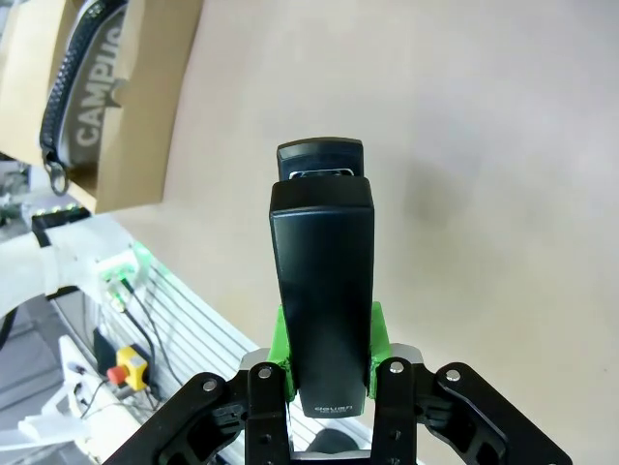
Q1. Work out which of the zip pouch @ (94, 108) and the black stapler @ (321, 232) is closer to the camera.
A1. That would be the black stapler.

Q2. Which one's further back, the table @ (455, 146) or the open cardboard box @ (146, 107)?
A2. I'd go with the open cardboard box.

